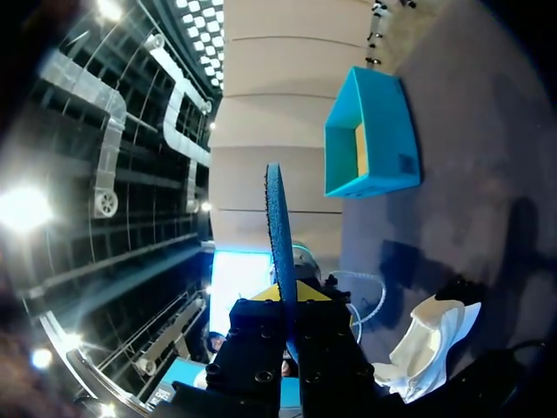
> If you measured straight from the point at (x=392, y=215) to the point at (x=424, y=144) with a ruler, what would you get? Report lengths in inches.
8.6 in
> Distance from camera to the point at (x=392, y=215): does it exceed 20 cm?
Yes
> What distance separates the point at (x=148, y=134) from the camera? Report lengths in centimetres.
326.2 cm
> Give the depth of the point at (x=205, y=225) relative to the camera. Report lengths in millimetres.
5972 mm
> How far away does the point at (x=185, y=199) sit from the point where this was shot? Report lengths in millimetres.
5283 mm
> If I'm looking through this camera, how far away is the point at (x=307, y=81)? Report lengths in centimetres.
174.4 cm
